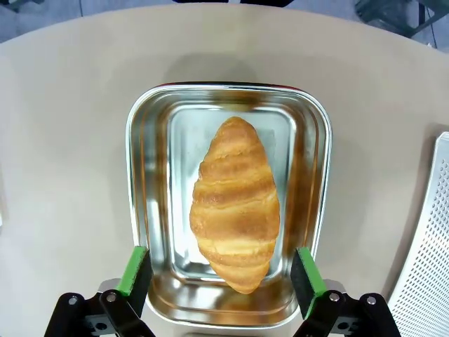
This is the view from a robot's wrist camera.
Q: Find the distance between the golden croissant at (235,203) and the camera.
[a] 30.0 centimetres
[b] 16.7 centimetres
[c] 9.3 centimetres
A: b
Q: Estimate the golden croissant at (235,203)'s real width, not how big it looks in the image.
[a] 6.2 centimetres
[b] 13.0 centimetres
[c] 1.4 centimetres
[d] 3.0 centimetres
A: a
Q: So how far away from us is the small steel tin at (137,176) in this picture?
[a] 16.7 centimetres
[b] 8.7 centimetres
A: a
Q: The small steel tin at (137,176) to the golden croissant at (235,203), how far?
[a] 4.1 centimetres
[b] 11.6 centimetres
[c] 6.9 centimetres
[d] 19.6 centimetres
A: c
